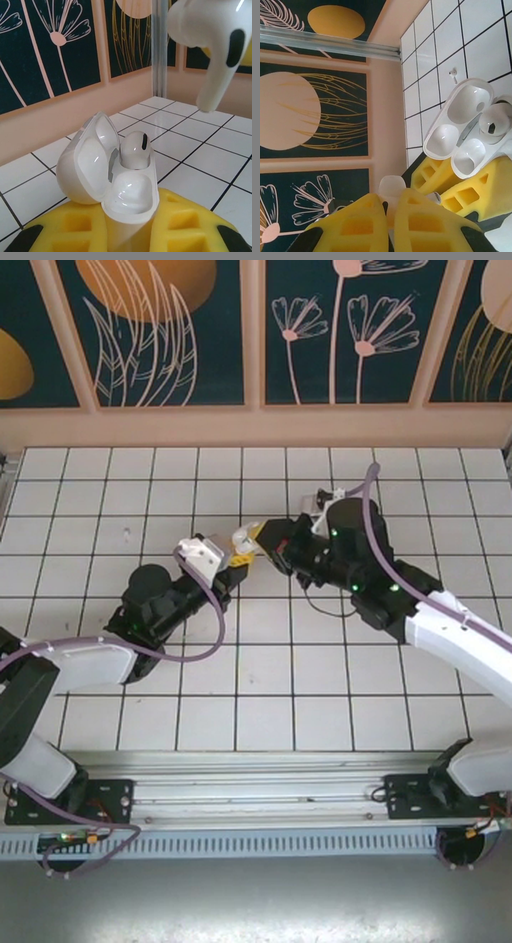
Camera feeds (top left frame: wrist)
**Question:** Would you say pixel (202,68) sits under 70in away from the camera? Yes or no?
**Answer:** Yes.

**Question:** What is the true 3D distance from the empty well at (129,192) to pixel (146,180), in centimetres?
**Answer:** 0.9

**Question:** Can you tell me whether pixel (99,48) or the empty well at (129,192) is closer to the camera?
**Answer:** empty well at (129,192)

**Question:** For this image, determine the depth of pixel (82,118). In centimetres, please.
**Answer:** 61.5

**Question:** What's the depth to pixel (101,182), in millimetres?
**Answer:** 76

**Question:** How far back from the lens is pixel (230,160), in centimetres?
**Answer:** 43.3

